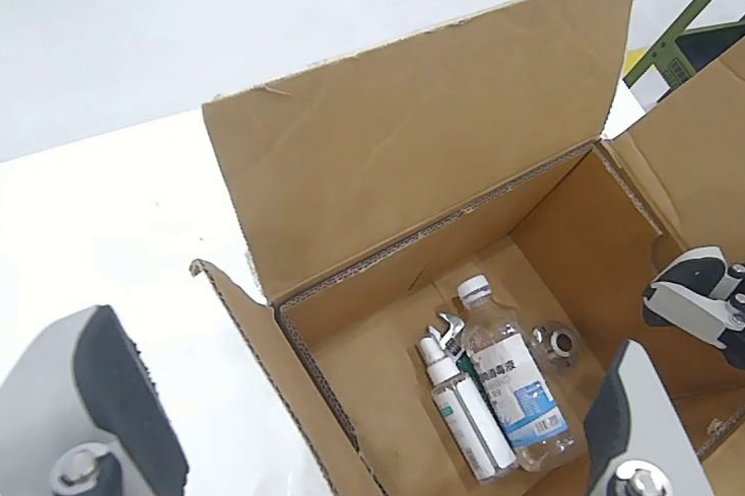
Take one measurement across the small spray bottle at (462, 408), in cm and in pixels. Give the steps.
True size ≈ 13.9 cm
Opposite edges: (423, 337), (500, 475)
Size in the image = √((500 - 423)² + (475 - 337)²) = 158 px
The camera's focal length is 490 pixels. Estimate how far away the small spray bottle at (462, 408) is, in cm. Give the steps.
Distance = focal length · true size / size in the image = 490 · 13.9 / 158 = 43.1 cm
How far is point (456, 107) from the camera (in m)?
0.281
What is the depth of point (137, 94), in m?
1.164
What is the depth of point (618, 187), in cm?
39.4
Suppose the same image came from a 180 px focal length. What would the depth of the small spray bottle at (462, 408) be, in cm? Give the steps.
Distance = focal length · true size / size in the image = 180 · 13.9 / 158 = 15.8 cm
